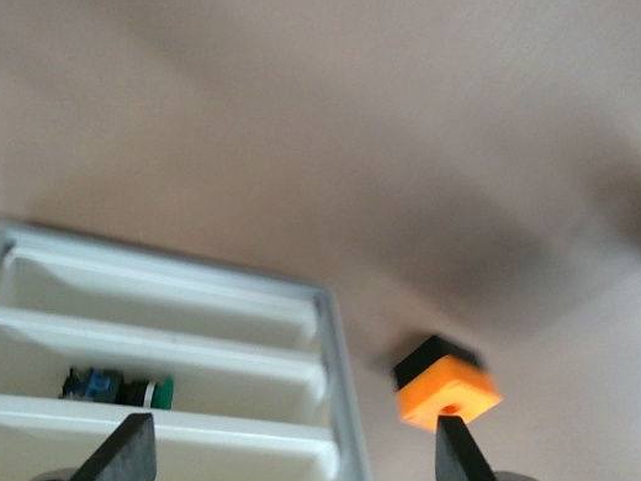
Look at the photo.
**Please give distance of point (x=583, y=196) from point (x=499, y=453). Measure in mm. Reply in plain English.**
The direct distance between point (x=583, y=196) and point (x=499, y=453) works out to 444mm.

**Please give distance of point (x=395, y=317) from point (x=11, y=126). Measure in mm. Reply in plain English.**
The direct distance between point (x=395, y=317) and point (x=11, y=126) works out to 365mm.

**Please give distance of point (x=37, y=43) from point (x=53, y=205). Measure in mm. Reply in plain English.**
The direct distance between point (x=37, y=43) and point (x=53, y=205) works out to 124mm.

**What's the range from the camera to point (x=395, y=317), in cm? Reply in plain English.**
Seen from the camera, point (x=395, y=317) lies at a depth of 48.7cm.

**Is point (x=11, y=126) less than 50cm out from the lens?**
Yep.

